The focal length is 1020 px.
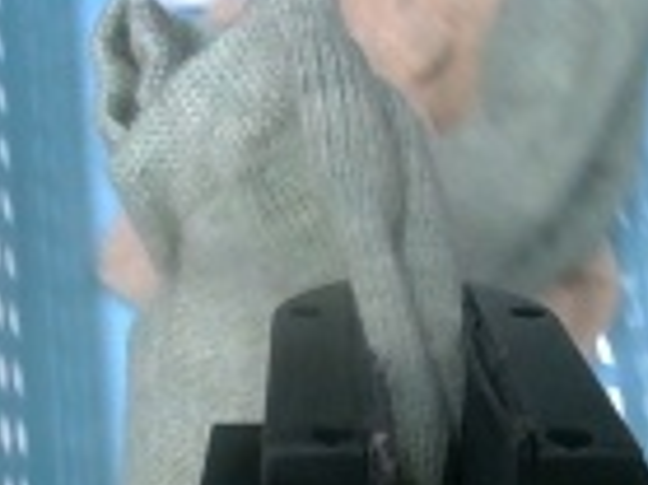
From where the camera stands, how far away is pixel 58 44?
0.298 metres

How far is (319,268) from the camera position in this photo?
0.392 feet

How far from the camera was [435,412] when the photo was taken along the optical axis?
0.316ft

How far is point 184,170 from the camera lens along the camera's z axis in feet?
0.451

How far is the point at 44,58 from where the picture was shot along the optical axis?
0.296 meters

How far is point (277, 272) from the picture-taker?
122 mm

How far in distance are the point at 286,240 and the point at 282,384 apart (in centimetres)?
4.1

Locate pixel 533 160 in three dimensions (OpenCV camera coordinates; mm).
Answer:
(49, -19, 242)

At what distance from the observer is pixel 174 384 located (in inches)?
4.83

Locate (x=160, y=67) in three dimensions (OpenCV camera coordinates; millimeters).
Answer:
(-23, -25, 148)

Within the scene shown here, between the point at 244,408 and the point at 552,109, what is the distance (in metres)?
0.152

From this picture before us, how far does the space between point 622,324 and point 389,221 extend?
0.645 feet

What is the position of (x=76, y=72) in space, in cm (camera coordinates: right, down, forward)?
(-7.1, -4.9, 29.6)

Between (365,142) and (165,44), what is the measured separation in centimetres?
4.4

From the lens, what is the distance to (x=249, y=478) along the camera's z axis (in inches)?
3.29

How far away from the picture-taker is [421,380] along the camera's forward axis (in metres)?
0.098
